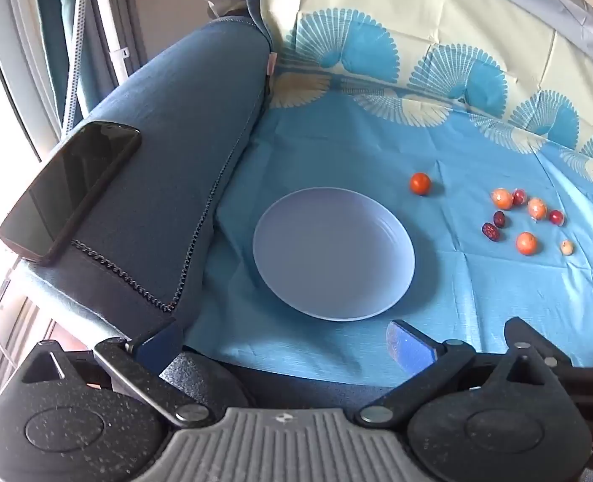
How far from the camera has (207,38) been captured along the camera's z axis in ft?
1.570

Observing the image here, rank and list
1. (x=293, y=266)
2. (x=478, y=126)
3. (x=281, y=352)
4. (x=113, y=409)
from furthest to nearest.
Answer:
(x=478, y=126) > (x=293, y=266) > (x=281, y=352) > (x=113, y=409)

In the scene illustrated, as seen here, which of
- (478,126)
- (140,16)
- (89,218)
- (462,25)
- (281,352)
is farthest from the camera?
(140,16)

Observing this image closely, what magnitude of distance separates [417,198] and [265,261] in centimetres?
27.3

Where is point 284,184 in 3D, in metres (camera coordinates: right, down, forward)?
(-0.018, -0.085, 0.470)

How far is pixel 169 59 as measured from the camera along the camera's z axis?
40.1 centimetres

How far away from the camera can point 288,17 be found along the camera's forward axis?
1.825 ft

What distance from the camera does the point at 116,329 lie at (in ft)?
0.723

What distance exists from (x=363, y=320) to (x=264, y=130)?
1.281ft

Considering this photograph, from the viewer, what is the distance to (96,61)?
0.621 m

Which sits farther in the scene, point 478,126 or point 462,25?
point 478,126

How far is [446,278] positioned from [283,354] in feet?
0.777

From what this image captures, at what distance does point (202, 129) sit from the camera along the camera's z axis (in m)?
0.365

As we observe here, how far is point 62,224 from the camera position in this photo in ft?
0.642

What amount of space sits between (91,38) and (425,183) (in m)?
0.877

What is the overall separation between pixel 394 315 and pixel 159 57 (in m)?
0.518

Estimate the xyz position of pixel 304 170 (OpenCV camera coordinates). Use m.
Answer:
(0.014, -0.113, 0.492)

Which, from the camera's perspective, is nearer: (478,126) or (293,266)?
(293,266)

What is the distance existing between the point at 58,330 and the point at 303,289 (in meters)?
0.828

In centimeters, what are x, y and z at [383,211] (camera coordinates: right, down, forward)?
(11.9, -4.0, 41.4)

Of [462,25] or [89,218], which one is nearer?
[89,218]

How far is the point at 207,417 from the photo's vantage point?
0.058 meters

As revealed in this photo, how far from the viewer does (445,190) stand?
49.0 cm
